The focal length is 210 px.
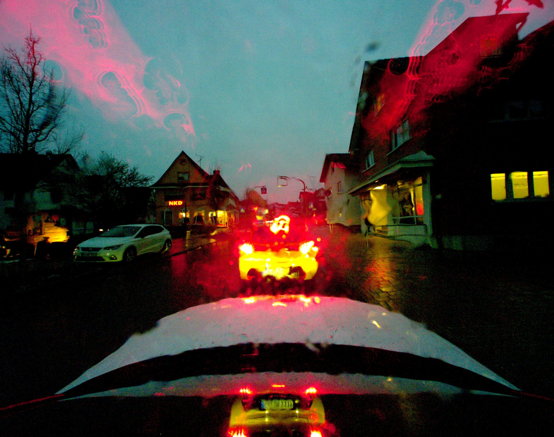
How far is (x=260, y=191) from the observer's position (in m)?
28.9

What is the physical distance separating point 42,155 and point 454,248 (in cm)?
1342

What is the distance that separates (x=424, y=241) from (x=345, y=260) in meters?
4.17

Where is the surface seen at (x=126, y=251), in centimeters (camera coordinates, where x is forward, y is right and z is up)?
(769, -572, -124)

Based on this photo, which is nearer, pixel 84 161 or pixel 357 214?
pixel 84 161

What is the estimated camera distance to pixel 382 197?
1371 cm

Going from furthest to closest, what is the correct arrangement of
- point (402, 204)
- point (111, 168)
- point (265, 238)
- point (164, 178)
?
point (164, 178) > point (111, 168) > point (402, 204) > point (265, 238)

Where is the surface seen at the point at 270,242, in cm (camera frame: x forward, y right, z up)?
(440, -23, -53)

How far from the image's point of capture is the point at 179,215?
34.8 meters

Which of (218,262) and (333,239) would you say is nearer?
(218,262)

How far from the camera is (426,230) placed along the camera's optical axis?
28.0 feet

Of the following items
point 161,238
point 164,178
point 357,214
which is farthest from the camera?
point 164,178

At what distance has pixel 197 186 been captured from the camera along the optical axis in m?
34.0

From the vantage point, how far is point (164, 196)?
34031 millimetres

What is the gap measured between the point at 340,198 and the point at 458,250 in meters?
15.0

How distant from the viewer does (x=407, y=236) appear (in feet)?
32.8

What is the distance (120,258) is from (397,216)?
12800 mm

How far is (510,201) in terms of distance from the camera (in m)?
8.18

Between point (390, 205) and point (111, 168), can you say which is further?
point (111, 168)

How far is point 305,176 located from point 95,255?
18.2 meters

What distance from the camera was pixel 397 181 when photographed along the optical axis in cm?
1085

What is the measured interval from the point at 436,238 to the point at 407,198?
247 centimetres

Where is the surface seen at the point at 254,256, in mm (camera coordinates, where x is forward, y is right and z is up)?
(4398, -555, -814)
